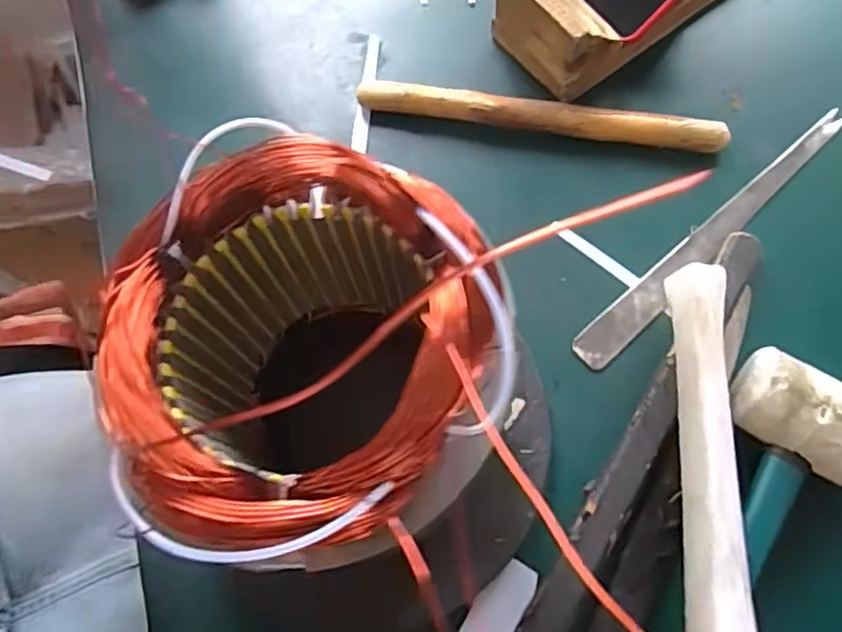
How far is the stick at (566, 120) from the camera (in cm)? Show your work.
Endpoints: (357, 94), (729, 139)
True span ~ 25.7 cm
Apparent span = sqrt((729 - 357)**2 + (139 - 94)**2) = 375 px
Focal length ~ 650 px
Distance = focal length * true span / apparent span = 650 * 25.7 / 375 = 44.5 cm
